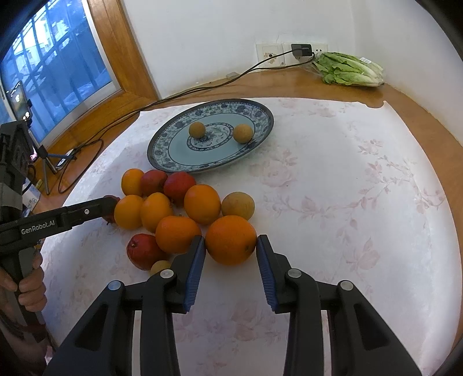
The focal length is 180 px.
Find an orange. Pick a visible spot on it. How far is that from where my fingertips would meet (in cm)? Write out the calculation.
Where the fingertips would meet: pixel (232, 243), depth ≈ 12.9 cm
Orange: pixel (230, 238), depth ≈ 10.9 cm
Forward = object depth − fingertip depth = 10.9 − 12.9 = -2.0 cm
Right of the fingertips ≈ -0.1 cm
Down from the fingertips ≈ -0.9 cm
Straight-line distance = √(forward² + right² + down²) = √((-2.0)² + (-0.1)² + (-0.9)²) = 2.2 cm
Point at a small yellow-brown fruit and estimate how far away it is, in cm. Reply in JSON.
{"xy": [243, 132], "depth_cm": 19.4}
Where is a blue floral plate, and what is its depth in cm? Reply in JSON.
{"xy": [172, 151], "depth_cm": 22.9}
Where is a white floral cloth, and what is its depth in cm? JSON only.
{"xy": [347, 193], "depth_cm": 13.9}
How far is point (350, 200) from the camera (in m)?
0.135
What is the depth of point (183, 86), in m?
0.468
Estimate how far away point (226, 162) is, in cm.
17.0
